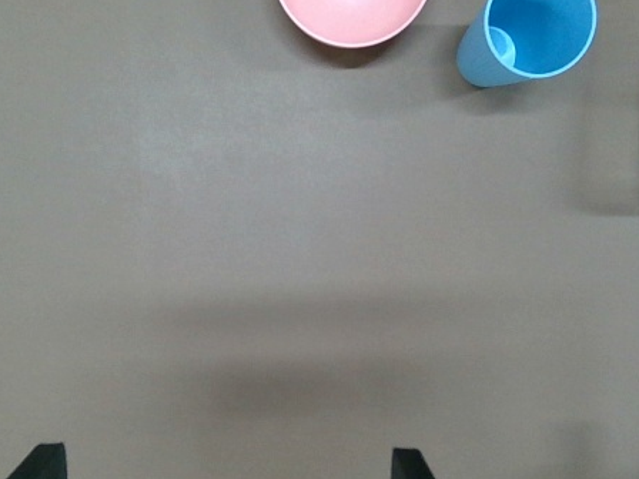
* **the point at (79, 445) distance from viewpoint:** 20.8 inches
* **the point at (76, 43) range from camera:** 19.7 inches
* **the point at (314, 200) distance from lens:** 20.9 inches
